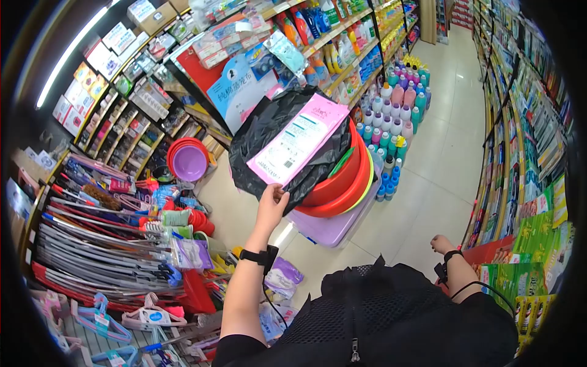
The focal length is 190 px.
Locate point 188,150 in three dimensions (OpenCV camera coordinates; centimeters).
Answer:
(-134.8, -39.0, 214.6)

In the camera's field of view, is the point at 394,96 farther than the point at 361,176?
Yes

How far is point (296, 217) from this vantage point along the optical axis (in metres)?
1.071

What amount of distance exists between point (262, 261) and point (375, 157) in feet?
2.770

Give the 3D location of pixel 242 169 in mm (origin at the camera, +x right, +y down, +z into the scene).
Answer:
(-184, -39, 664)

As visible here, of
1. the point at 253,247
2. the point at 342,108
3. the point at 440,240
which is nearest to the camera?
the point at 253,247

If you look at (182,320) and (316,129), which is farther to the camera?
(182,320)

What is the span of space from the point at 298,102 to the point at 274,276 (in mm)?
1263

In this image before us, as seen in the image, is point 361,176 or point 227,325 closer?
point 227,325

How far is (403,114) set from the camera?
52.39 inches

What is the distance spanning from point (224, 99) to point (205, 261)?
1.157m

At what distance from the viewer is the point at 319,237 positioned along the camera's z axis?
1.005m

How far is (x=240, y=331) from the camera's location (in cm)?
28.4

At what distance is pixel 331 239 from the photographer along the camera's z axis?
3.202 ft

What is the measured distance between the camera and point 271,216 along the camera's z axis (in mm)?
433

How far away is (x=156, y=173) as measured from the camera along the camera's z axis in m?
2.088

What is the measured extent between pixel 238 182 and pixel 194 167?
5.975 ft

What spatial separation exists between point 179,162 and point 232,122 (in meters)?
1.929

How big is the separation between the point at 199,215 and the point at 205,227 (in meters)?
0.136

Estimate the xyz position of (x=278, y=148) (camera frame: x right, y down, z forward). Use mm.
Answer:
(-52, -116, 665)

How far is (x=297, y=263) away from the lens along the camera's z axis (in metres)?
1.452

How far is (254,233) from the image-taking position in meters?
0.420

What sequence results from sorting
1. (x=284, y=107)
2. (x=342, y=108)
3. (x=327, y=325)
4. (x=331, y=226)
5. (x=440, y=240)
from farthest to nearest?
(x=331, y=226)
(x=284, y=107)
(x=342, y=108)
(x=440, y=240)
(x=327, y=325)
